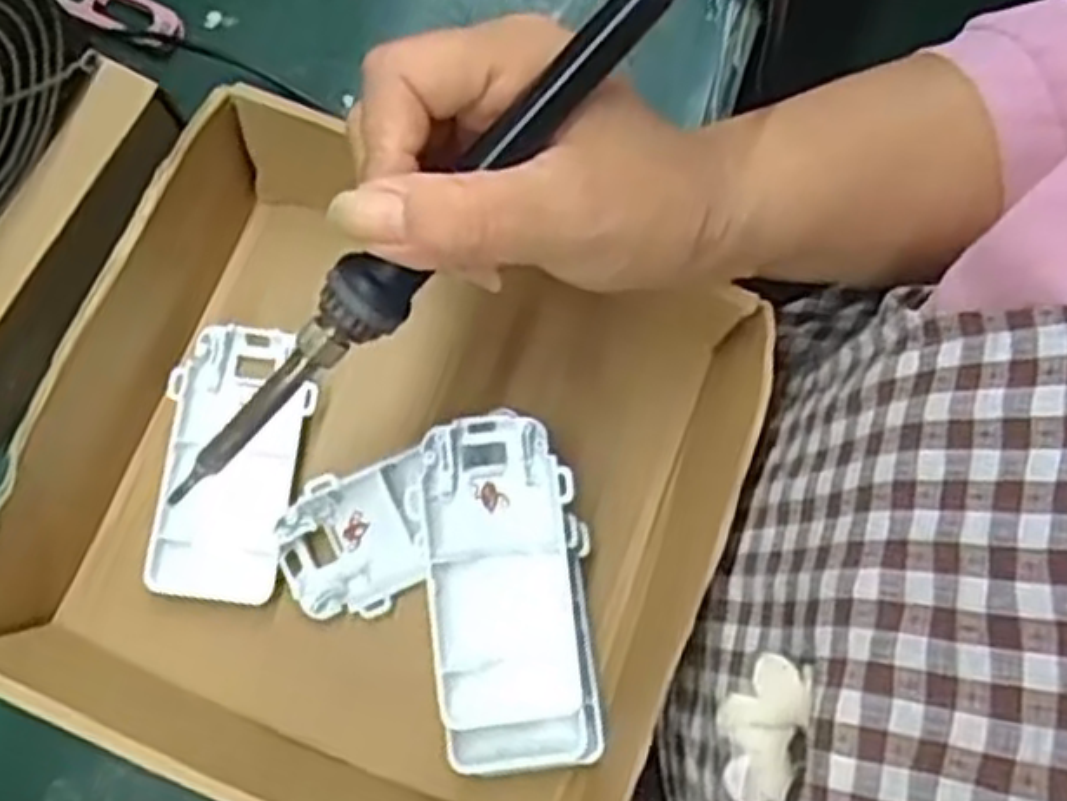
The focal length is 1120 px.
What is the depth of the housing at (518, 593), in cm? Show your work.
Edges: (482, 415), (535, 771)
Actual size ~ 11.8 cm
Size in pixels = sqrt((535 - 482)**2 + (771 - 415)**2) = 360 px
Depth = focal length * actual size / size in pixels = 1120 * 11.8 / 360 = 36.7 cm
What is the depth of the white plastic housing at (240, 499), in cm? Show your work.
Edges: (252, 326), (215, 601)
Actual size ~ 10.2 cm
Size in pixels = sqrt((252 - 215)**2 + (601 - 326)**2) = 277 px
Depth = focal length * actual size / size in pixels = 1120 * 10.2 / 277 = 41.2 cm
